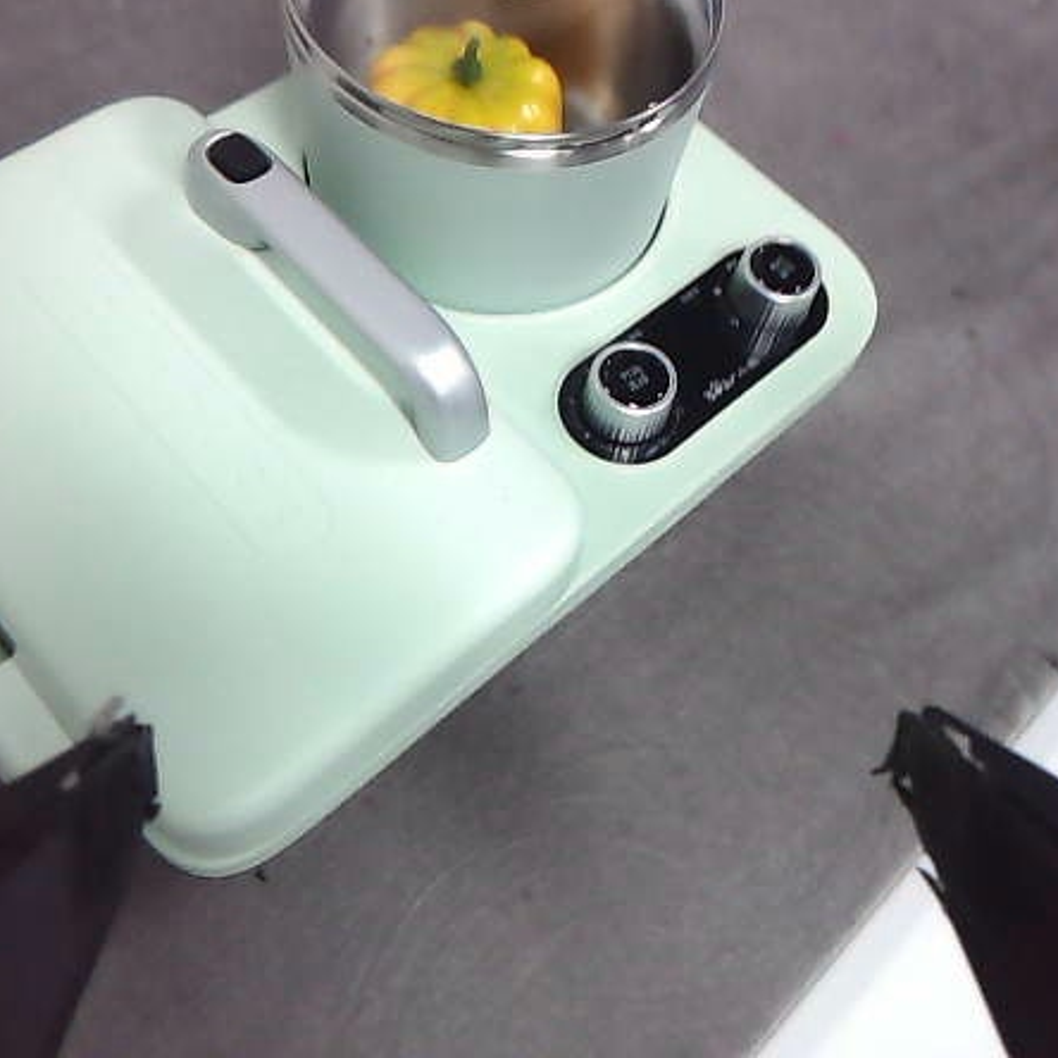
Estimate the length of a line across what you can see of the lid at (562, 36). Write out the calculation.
Actual size ≈ 14.7 cm
Edges: (289, 36), (716, 36)
Size in the image = 716 - 289 = 427 px
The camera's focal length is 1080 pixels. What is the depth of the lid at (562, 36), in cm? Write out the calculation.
Depth = focal length × actual size / size in the image = 1080 × 14.7 / 427 = 37.2 cm
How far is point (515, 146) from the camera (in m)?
0.350
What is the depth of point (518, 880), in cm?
38.3
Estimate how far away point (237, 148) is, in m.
0.359
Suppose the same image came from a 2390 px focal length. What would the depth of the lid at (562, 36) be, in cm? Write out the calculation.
Depth = focal length × actual size / size in the image = 2390 × 14.7 / 427 = 82.3 cm
